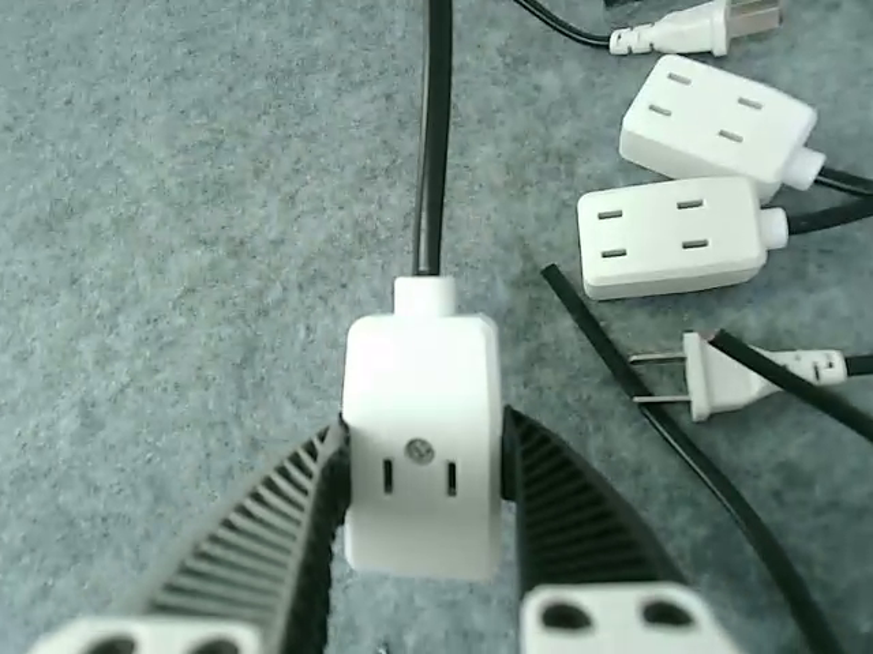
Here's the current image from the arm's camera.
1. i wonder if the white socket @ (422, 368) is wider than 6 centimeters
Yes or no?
no
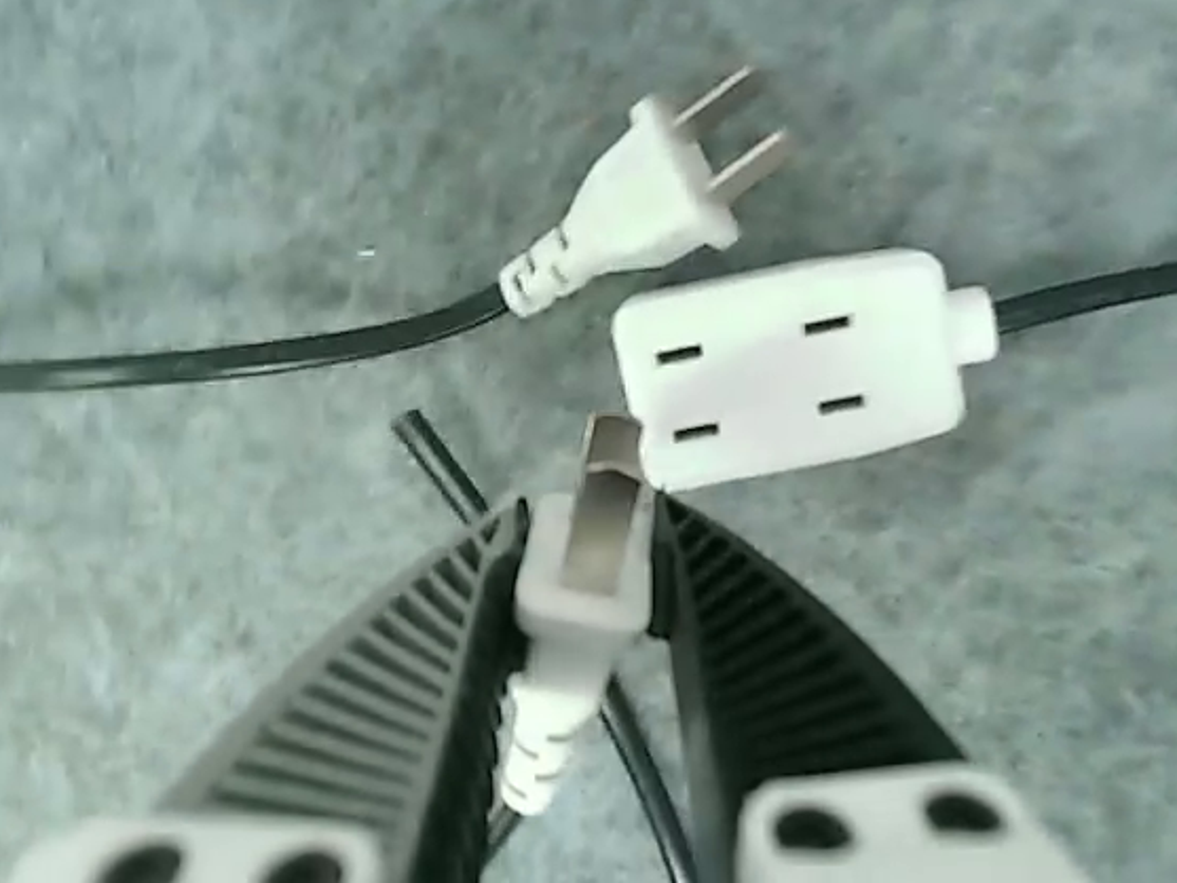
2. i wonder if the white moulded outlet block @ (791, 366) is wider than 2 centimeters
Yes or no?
yes
